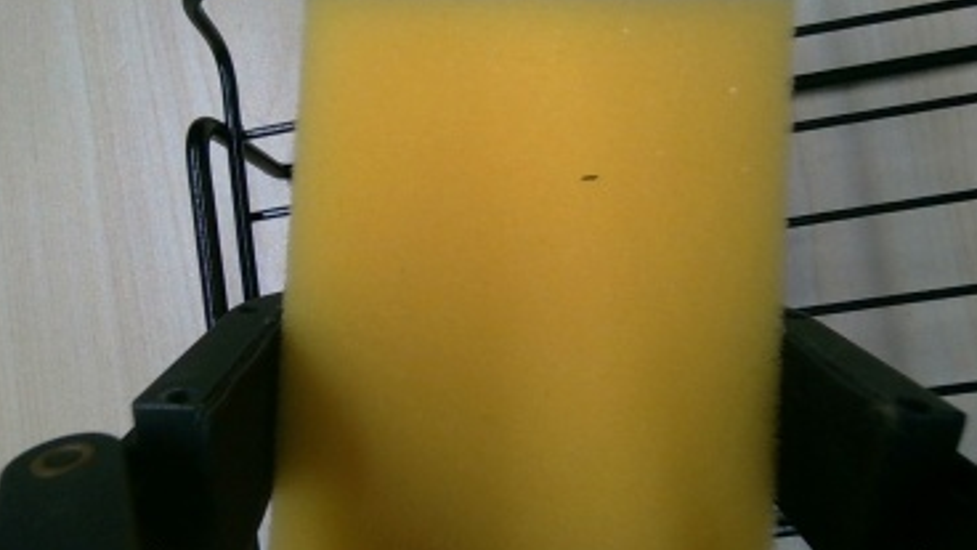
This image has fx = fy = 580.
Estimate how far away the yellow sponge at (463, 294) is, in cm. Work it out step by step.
Actual size ≈ 6.0 cm
Edge pixels: (287, 288), (780, 305)
Apparent size = √((780 - 287)² + (305 - 288)²) = 493 px
Distance = focal length × actual size / apparent size = 580 × 6.0 / 493 = 7.1 cm
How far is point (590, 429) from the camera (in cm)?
6.7
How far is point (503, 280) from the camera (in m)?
0.067
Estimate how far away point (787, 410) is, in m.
0.076
